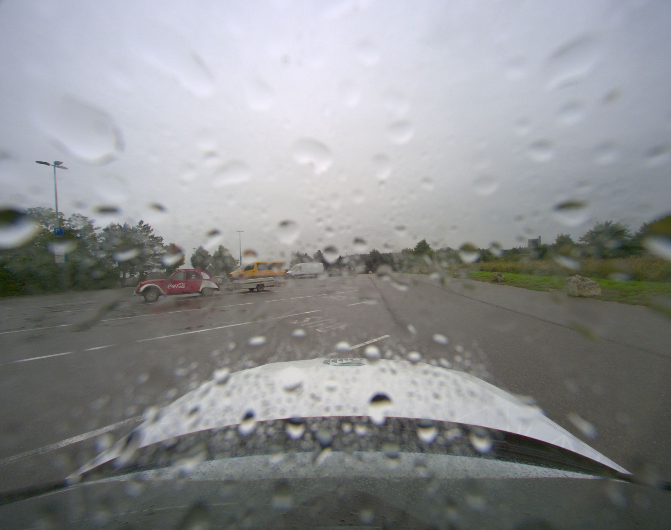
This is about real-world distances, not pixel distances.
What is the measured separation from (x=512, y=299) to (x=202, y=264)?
39802mm

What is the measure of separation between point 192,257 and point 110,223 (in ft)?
68.8

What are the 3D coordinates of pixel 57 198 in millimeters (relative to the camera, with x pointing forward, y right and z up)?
(20704, -23280, 5279)

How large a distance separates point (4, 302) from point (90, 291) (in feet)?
17.2

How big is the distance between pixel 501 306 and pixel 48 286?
29551 millimetres

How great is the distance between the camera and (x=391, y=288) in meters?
14.2

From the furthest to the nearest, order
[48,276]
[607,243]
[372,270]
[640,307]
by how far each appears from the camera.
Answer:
[372,270]
[607,243]
[48,276]
[640,307]

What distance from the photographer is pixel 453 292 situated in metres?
11.3

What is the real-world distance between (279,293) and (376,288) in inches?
221

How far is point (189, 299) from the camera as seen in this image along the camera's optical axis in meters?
12.4

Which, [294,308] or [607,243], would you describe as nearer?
[294,308]

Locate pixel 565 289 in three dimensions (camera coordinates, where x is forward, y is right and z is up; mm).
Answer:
(9413, 8438, -961)

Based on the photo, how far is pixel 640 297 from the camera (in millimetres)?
7120

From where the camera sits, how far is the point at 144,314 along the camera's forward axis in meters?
11.8

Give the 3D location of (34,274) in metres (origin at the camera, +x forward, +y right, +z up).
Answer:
(18.61, -22.68, -0.78)

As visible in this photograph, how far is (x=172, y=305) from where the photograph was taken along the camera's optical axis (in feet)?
40.9

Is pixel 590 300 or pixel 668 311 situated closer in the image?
pixel 668 311

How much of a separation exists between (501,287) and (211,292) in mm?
14591

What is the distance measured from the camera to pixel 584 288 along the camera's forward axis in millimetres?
8201

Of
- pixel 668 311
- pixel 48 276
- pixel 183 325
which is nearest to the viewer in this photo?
pixel 668 311

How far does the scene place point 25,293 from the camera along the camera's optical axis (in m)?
17.9

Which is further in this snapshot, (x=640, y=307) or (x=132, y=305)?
(x=132, y=305)

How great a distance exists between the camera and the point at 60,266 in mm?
20527
